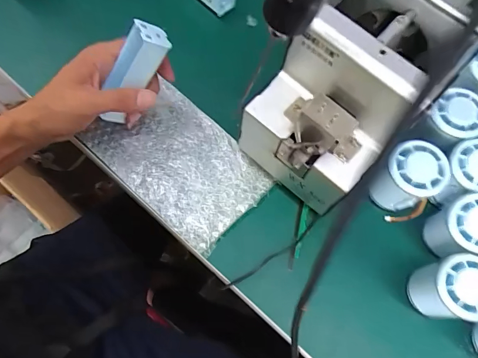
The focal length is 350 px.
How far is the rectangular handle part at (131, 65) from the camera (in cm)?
34.5
